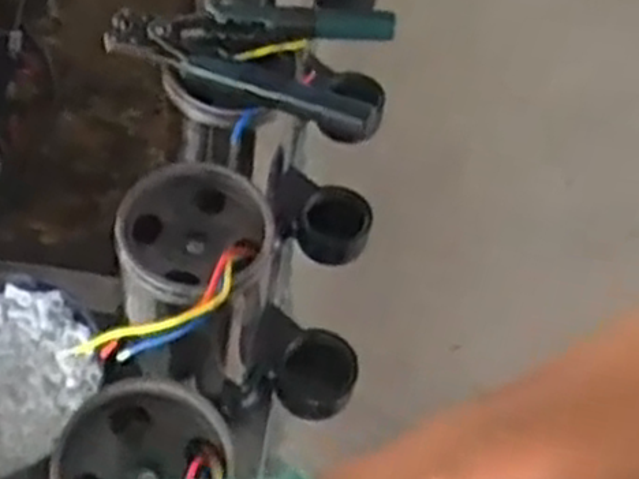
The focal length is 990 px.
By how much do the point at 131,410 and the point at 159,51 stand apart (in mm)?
235

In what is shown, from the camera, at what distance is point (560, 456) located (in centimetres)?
37.9

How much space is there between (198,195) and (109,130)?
9.90 inches

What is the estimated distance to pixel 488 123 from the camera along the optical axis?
1659mm

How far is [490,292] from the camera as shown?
5.998 ft

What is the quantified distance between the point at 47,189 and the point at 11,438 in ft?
0.734

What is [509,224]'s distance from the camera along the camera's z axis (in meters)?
1.771

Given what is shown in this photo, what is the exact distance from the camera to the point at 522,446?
37.7 cm

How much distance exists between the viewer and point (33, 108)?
816 mm

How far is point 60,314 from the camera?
67.7cm

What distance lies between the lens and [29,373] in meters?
0.664

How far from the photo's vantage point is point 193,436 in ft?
1.700

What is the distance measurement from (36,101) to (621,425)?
588 mm

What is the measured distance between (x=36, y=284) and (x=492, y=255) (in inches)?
47.94

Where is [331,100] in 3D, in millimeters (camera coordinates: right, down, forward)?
(6, -84, 592)

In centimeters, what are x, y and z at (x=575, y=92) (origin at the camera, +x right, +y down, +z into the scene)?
(43.8, -26.0, 175.8)

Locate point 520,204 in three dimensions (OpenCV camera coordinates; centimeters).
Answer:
(34.2, -6.6, 175.7)
